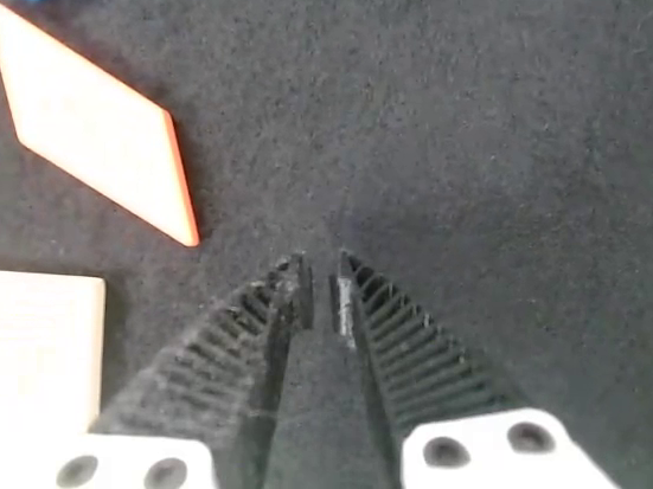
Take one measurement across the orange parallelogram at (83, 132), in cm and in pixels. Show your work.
Real span ≈ 2.6 cm
Opposite edges: (61, 167), (117, 81)
Span in pixels = √((117 − 61)² + (167 − 81)²) = 103 px
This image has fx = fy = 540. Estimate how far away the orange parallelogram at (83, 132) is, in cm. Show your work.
Depth = focal length × real span / span in pixels = 540 × 2.6 / 103 = 13.6 cm
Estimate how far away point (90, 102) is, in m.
0.13
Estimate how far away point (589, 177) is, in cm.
15.3
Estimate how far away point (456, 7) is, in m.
0.15
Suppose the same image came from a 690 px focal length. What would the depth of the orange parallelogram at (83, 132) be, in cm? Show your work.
Depth = focal length × real span / span in pixels = 690 × 2.6 / 103 = 17.4 cm
